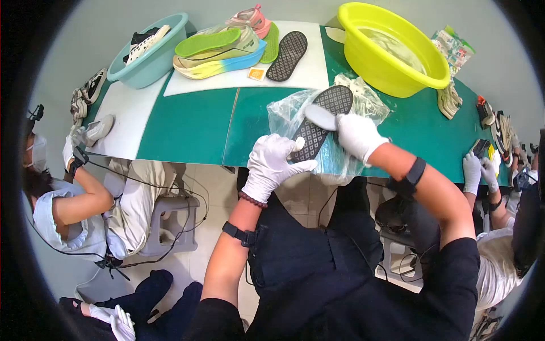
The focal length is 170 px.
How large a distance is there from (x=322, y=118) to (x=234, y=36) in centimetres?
29.6

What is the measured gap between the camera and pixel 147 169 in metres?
0.563

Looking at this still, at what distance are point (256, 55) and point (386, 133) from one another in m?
0.413

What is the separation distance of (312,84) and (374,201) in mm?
981

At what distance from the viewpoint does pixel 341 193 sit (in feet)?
2.490

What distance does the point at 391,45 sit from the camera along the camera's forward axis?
0.418 m

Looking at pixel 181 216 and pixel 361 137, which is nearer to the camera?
pixel 361 137

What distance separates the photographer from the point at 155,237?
2.005ft

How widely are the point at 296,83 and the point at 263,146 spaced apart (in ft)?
0.706

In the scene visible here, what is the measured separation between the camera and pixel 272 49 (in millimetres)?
448

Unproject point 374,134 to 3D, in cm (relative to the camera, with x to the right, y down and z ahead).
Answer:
(17.4, -6.8, 31.1)

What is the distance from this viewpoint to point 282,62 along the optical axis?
0.437 m

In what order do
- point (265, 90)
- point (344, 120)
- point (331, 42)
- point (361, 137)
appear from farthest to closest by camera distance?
point (331, 42) > point (265, 90) > point (344, 120) > point (361, 137)

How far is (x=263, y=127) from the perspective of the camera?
404 mm

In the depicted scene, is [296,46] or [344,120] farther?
[296,46]

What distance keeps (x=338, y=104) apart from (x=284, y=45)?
0.267 metres

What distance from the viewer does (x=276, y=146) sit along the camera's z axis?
1.121ft

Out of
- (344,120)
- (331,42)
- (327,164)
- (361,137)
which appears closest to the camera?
(361,137)

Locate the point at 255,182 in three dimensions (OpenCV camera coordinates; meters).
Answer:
(-0.062, 0.027, 0.349)

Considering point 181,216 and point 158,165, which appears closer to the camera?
point 158,165

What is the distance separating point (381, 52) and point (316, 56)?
0.756 feet

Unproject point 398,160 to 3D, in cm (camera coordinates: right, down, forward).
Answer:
(20.0, -1.5, 26.5)

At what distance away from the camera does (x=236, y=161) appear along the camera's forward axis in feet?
1.265
